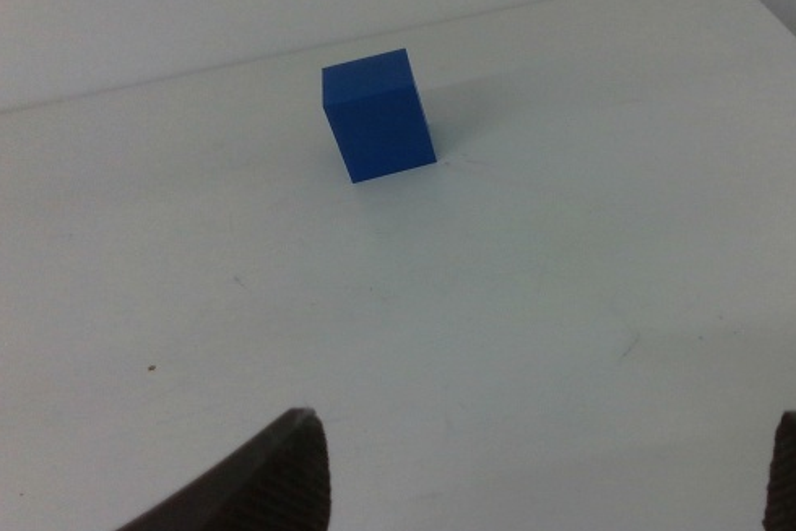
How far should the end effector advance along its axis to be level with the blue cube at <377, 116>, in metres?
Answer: 0.312
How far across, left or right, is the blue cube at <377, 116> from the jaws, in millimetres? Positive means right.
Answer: -81
